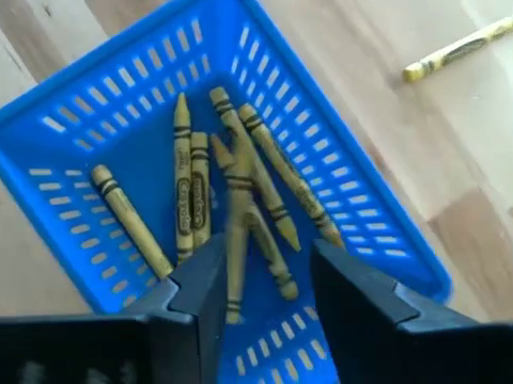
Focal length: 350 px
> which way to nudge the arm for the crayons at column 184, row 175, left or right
Left
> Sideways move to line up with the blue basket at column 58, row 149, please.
9.2 cm to the left
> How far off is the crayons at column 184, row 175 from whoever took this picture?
17.4 cm
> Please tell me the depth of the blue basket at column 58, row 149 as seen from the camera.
15.1 cm
